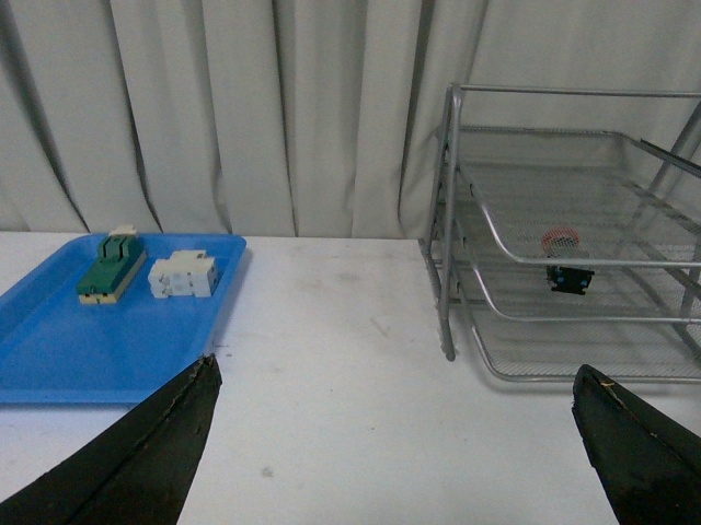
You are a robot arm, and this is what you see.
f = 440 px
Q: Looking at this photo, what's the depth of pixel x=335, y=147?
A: By my estimate, pixel x=335, y=147 is 64.4 cm from the camera.
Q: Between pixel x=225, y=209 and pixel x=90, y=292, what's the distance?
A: The vector from pixel x=225, y=209 to pixel x=90, y=292 has a length of 24.3 cm.
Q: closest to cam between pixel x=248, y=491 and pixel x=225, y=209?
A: Of the two, pixel x=248, y=491 and pixel x=225, y=209, the one nearest the camera is pixel x=248, y=491.
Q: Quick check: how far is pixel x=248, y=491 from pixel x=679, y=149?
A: The vector from pixel x=248, y=491 to pixel x=679, y=149 has a length of 61.7 cm.
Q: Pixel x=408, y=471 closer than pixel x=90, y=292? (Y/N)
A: Y
